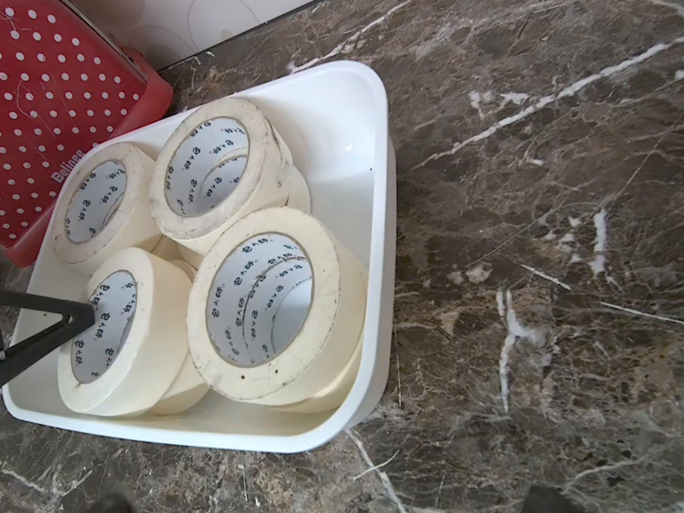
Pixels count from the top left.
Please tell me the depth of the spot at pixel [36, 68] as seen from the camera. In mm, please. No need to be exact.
394
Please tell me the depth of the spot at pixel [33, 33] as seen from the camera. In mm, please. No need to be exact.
383
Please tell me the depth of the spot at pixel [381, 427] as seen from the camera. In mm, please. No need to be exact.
261
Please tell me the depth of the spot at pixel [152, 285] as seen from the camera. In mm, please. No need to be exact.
278
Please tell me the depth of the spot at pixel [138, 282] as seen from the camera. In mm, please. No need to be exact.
287
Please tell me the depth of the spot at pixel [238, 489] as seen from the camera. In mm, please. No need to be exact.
286
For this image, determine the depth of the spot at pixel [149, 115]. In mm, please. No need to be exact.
473
